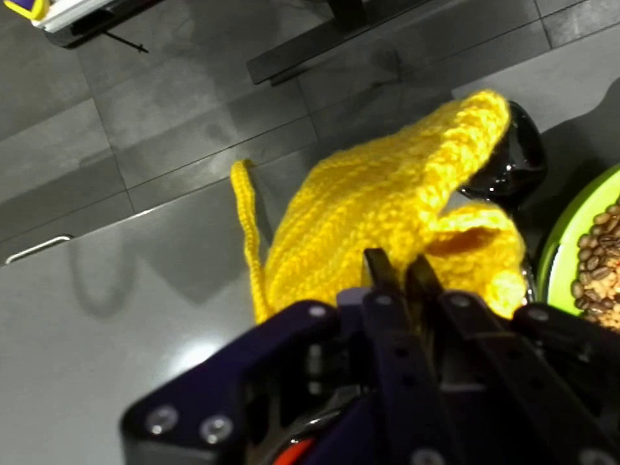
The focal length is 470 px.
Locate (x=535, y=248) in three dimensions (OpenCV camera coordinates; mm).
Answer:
(162, 11, 340)

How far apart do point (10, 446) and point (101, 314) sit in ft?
0.585

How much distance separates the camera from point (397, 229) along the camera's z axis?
0.164 metres

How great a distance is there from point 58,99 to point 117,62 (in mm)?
238

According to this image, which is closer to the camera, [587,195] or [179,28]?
[587,195]

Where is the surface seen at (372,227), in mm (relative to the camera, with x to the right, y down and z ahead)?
(22, -2, 170)

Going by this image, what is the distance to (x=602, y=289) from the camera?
31.9 cm

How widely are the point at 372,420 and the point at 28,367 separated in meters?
0.475

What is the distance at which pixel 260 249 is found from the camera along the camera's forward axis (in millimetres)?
389

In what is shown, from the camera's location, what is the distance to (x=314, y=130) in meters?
1.318

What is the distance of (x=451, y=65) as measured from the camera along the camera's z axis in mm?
1228

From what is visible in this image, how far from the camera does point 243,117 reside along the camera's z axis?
1358 mm

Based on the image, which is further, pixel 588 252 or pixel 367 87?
pixel 367 87

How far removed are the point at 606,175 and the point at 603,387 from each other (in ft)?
0.636

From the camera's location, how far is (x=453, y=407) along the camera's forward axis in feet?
0.296

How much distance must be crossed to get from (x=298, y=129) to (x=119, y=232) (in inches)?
37.88

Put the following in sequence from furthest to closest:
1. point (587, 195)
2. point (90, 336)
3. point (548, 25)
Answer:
point (548, 25), point (90, 336), point (587, 195)

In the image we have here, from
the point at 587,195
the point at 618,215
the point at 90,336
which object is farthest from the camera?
the point at 90,336

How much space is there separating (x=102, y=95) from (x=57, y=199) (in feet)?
1.202

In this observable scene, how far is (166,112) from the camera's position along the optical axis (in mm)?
1410

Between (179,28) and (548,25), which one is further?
(179,28)

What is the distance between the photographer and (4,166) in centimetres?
156.9

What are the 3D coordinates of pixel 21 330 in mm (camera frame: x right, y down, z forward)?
(-275, 94, 454)
